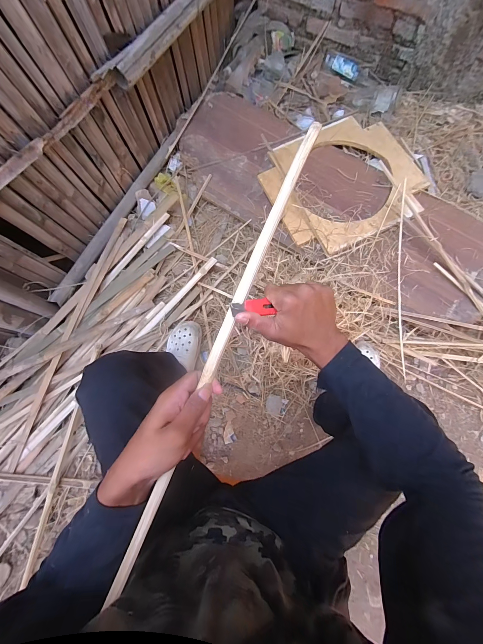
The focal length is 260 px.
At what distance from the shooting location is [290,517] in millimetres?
443

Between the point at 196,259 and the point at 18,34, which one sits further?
the point at 196,259

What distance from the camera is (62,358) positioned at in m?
0.790

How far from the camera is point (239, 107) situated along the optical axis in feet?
3.277

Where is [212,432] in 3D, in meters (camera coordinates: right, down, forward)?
(-0.088, 0.334, 0.798)

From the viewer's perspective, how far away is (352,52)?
101.4cm

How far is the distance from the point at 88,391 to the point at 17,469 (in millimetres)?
587

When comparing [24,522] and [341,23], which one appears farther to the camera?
[341,23]

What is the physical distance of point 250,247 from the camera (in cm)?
86.1

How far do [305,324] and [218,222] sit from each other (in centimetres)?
72.8

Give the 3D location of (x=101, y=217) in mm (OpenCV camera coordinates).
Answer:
(-471, -351, 893)

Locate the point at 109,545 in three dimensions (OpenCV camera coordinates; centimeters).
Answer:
(-14.1, 23.8, 28.2)

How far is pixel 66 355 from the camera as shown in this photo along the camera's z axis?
797 mm

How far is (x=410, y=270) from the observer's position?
80.6 centimetres

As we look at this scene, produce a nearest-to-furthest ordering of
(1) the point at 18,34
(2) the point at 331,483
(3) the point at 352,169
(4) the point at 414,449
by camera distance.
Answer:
(4) the point at 414,449
(2) the point at 331,483
(1) the point at 18,34
(3) the point at 352,169

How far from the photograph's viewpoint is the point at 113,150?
83.4cm

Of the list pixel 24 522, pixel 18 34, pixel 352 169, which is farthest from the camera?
pixel 352 169

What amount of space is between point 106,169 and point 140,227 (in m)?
0.188

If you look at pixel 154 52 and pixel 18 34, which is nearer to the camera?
pixel 18 34

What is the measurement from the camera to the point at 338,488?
17.03 inches

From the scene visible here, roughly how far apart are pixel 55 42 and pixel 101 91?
0.388 feet

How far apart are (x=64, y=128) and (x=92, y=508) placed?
837 mm

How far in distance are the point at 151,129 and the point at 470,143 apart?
1.111m
